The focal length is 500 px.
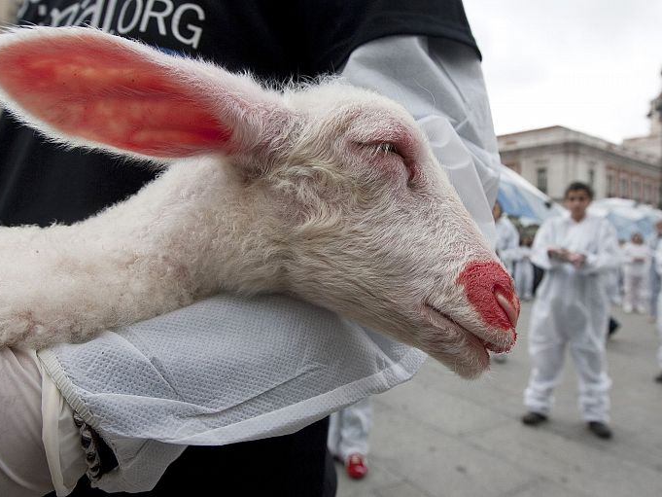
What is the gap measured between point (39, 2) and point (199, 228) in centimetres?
123

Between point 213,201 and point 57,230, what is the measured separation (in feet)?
1.15

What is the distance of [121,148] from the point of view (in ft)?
3.37

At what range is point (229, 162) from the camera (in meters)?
1.09

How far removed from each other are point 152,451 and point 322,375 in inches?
14.2

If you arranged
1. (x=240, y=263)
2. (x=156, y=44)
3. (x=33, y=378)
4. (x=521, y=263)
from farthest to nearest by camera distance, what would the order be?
(x=521, y=263), (x=156, y=44), (x=240, y=263), (x=33, y=378)

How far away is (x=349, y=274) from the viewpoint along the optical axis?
102cm

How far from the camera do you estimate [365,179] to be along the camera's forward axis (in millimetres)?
1028

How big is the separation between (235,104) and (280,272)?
0.36 m

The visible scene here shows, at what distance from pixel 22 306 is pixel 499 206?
495cm

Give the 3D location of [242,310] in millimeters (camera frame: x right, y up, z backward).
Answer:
(-187, -132, -1053)

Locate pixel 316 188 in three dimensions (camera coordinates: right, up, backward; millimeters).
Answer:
(-30, 125, -1035)

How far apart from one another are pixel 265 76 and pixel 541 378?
15.5 ft

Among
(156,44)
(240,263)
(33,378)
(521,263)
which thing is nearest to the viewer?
(33,378)

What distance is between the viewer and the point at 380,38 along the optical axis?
48.3 inches

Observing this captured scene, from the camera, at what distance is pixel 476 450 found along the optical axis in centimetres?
430

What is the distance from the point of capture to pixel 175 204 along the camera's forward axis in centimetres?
110

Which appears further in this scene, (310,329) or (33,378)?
(310,329)

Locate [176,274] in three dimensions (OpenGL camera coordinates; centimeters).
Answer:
(-33, -6, -106)

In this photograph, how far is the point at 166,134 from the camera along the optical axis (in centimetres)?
102

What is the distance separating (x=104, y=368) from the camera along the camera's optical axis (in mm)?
889

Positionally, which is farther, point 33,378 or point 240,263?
point 240,263

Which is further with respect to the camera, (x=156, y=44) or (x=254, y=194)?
(x=156, y=44)
